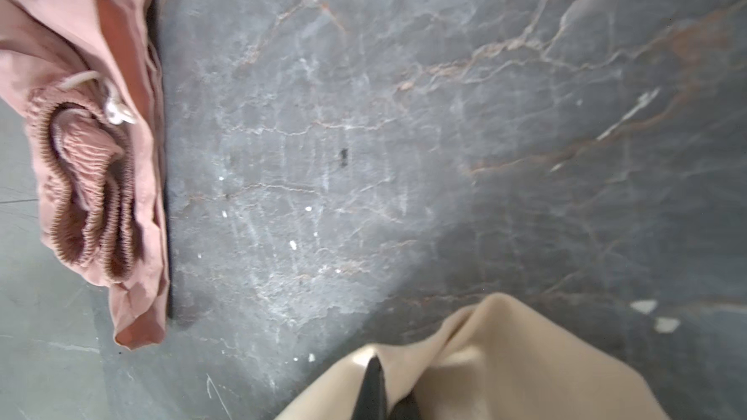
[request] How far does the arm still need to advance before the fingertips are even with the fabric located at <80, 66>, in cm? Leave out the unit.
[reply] 16.8
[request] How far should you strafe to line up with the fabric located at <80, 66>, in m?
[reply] left: 0.223
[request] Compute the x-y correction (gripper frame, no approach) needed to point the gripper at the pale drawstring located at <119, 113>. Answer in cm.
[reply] left: 20.1; up: 5.2
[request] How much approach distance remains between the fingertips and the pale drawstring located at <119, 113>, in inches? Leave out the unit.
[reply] 6.3
